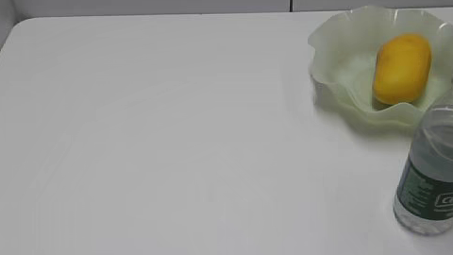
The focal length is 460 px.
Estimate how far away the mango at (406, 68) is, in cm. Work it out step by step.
True size ≈ 6.1 cm
Opposite edges: (376, 65), (429, 72)
Apparent size = sqrt((429 - 376)^2 + (72 - 65)^2) = 53 px
Depth = focal length * true size / apparent size = 460 * 6.1 / 53 = 52.9 cm
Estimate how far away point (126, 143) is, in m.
0.501
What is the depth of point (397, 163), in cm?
49.0
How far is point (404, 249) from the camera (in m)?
0.417
